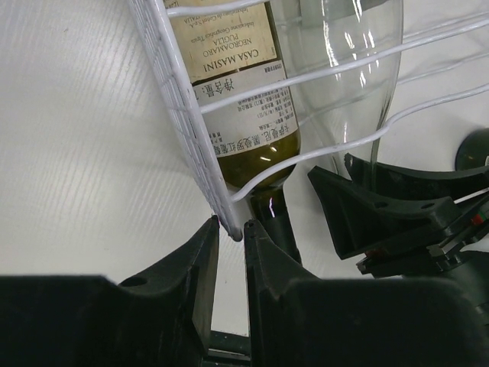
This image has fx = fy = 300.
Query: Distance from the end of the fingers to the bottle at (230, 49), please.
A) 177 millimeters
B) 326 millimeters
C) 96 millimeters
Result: C
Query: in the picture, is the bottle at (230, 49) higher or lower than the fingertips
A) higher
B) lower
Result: A
